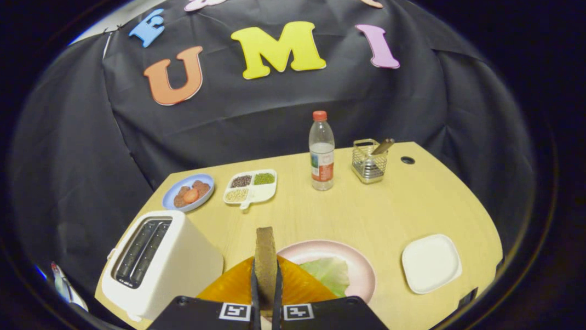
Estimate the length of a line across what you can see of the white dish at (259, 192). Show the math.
Actual size ≈ 16.3 cm
Opposite edges: (222, 194), (276, 186)
Size in pixels = √((276 - 222)² + (194 - 186)²) = 55 px
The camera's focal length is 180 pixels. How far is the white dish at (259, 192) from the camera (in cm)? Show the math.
Depth = focal length · actual size / size in pixels = 180 · 16.3 / 55 = 53.3 cm
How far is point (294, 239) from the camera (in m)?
0.358
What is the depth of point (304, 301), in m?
0.072
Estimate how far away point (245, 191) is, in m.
0.516
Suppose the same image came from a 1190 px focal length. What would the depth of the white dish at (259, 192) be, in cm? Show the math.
Depth = focal length · actual size / size in pixels = 1190 · 16.3 / 55 = 352.7 cm
